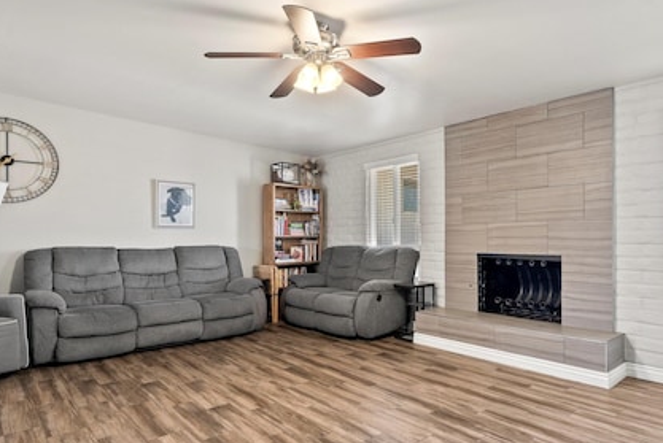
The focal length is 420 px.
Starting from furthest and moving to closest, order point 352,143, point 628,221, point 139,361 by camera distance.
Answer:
point 352,143 > point 139,361 > point 628,221

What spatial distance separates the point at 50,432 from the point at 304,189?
14.1ft

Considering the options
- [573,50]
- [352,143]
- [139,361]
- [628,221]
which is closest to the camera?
[573,50]

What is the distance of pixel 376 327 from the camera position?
4.64 metres

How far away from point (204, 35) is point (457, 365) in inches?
129

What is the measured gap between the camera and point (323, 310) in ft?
16.1

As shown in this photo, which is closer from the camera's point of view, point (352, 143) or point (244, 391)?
point (244, 391)

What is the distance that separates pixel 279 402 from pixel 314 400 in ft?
0.79

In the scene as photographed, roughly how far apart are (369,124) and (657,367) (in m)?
3.56

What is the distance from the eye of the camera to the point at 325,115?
4514 mm

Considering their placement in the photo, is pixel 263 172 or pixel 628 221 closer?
pixel 628 221

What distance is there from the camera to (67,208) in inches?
186

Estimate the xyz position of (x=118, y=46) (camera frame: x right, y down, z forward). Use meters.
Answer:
(-1.45, -1.20, 3.12)

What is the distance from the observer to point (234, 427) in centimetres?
257

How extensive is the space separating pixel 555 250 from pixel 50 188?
5039 mm

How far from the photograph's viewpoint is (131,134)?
16.8 feet

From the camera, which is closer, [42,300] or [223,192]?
[42,300]

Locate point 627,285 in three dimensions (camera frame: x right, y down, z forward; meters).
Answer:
(2.48, 0.53, 3.31)

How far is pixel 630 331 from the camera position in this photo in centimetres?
326

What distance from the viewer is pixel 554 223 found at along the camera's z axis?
379cm

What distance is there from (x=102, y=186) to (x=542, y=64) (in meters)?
4.56

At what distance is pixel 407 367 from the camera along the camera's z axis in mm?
3676

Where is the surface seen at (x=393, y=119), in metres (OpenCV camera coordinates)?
(0.70, -1.11, 4.62)
